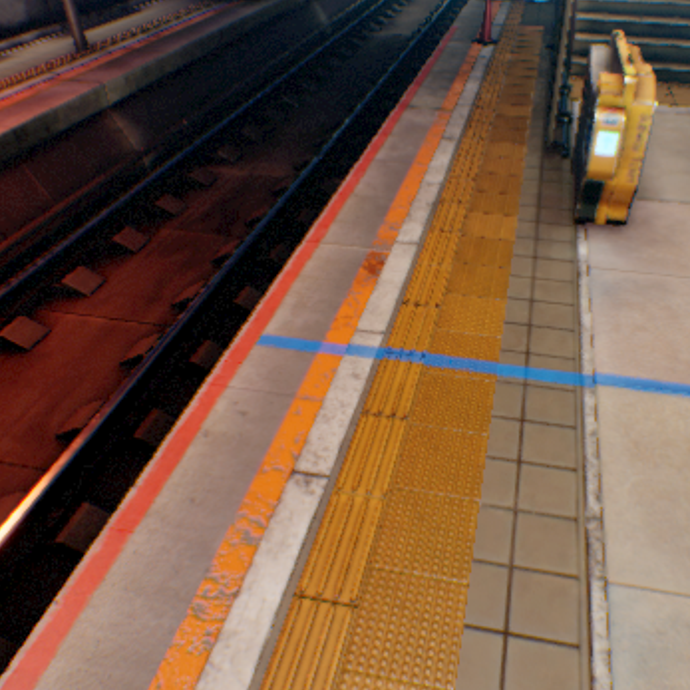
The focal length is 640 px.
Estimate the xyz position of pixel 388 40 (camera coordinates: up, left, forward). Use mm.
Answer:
(8440, -1284, 17263)

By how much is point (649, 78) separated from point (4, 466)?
6256 millimetres

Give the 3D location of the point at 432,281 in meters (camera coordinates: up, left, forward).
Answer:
(0.54, -0.75, 5.21)

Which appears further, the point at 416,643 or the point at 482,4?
the point at 482,4

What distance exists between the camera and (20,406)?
6195 millimetres

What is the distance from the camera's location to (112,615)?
124 inches

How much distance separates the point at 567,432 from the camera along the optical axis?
3.80 meters

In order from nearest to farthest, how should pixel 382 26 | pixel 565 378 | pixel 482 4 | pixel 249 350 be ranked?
1. pixel 565 378
2. pixel 249 350
3. pixel 482 4
4. pixel 382 26

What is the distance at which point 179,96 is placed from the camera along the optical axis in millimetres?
11794

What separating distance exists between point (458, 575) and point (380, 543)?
43 cm

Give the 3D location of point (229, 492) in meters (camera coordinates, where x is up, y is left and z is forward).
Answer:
(-0.80, 0.61, 3.66)

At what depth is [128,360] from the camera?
6547mm

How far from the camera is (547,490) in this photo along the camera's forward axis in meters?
3.48

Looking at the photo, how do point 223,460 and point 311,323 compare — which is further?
point 311,323

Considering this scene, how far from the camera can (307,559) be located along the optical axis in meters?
3.27

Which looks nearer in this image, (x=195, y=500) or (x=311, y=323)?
(x=195, y=500)

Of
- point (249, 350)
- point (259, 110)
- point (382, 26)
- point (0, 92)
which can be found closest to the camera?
point (249, 350)

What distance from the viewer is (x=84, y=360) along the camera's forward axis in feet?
21.9

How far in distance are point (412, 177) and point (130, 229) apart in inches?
151

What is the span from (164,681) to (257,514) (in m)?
0.89

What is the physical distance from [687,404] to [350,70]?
13.2 metres

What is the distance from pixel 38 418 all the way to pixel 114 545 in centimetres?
304

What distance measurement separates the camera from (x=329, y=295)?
16.9 ft
